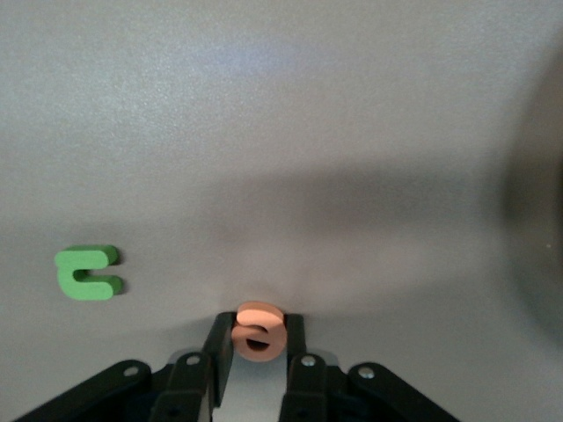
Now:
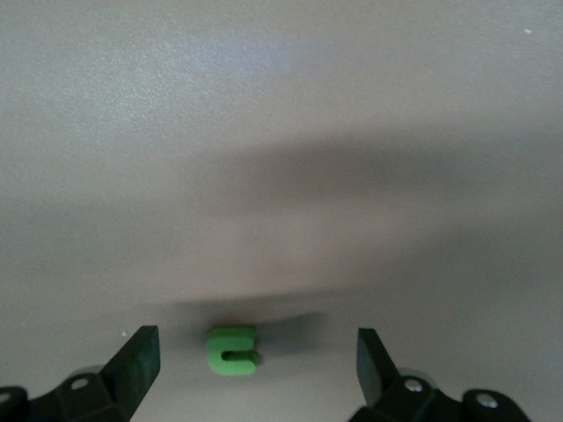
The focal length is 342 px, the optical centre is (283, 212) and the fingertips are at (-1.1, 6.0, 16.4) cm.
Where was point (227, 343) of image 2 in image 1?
[79, 259]
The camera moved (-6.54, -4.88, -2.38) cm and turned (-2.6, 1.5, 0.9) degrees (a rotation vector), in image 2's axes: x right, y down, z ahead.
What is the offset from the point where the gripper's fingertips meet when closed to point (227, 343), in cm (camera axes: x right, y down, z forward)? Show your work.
In image 1: (79, 259)
Lens distortion: small
Corrected for the turn = (79, 259) rotated by (2.6, -1.5, -0.9) degrees = (68, 247)
Disparity in x = 68 - 227 = -159 px
Pixels from centre = 68 - 283 = -215 px
Depth = (focal length × move right - pixels from centre × move ahead) / disparity = (342 × (-6.54) - (-215) × (-2.38)) / (-159) = (-2236.68 - 511.7) / (-159) = -2748.38 / (-159) = 17.3 cm
Right of the camera = (x - centre x) × depth / focal length = (227 - 283) × 17.3 / 342 = -2.8 cm
Down from the camera = (y - centre y) × depth / focal length = (343 - 212) × 17.3 / 342 = 6.6 cm
Offset = (right, down, depth) - fingertips = (-2.8, 6.6, 17.3) - (-1.1, 6.0, 16.4) = (-1.7, 0.6, 0.9) cm
Between the fingers? maybe
